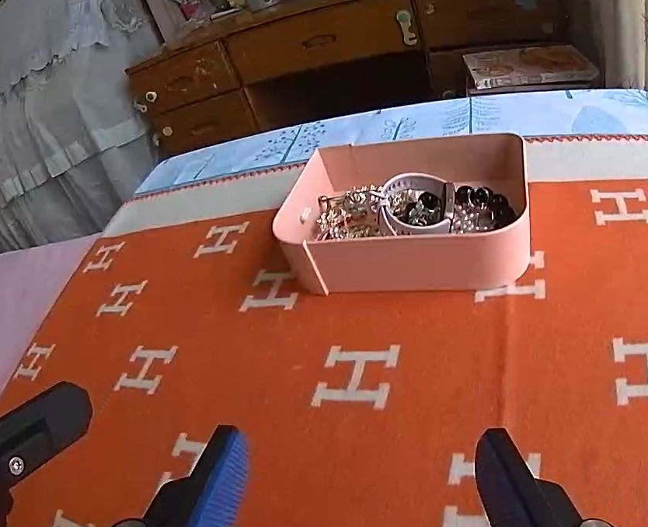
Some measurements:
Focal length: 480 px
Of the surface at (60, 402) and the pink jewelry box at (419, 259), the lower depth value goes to the surface at (60, 402).
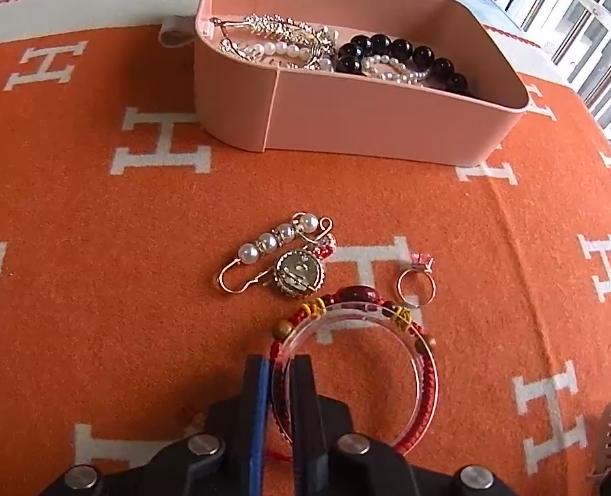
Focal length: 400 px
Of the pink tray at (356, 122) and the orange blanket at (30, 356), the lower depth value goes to the orange blanket.
